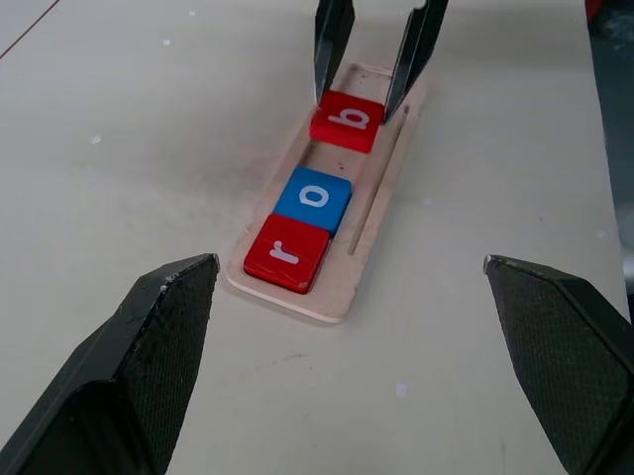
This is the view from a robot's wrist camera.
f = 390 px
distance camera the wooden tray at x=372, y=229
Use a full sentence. Measured from the camera, the wooden tray at x=372, y=229 is 7.6 in away.
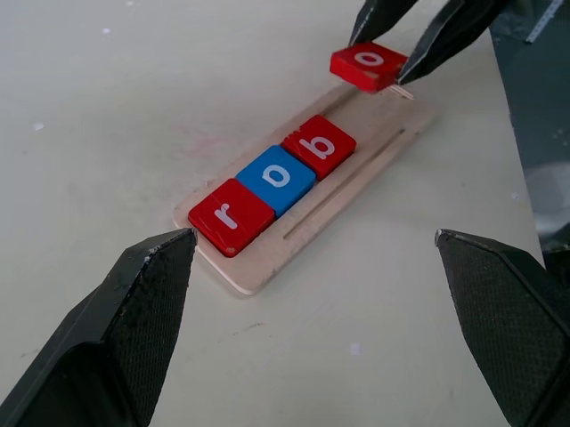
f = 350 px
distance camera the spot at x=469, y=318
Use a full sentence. Measured from the camera, the spot at x=469, y=318 is 3.4 in away.
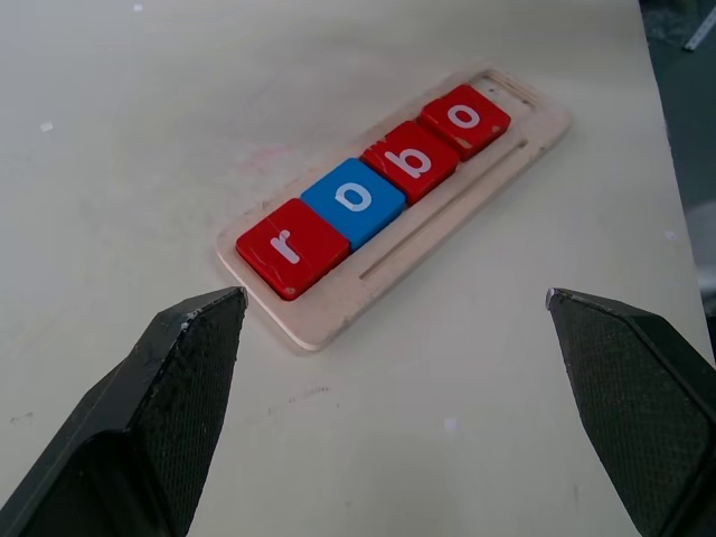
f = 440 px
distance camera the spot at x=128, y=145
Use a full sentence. Measured from the camera, the spot at x=128, y=145 is 7.7 in away.
